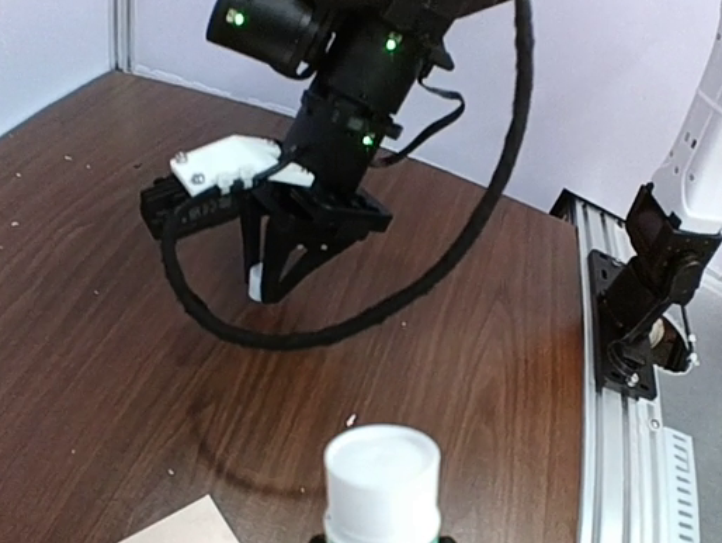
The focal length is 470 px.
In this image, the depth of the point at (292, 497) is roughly 10.4 inches.
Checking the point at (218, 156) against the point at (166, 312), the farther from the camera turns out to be the point at (166, 312).
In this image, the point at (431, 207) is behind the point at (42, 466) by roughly 10.9 inches.
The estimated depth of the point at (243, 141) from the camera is 10.3 inches.
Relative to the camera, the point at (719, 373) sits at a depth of 16.7 inches.
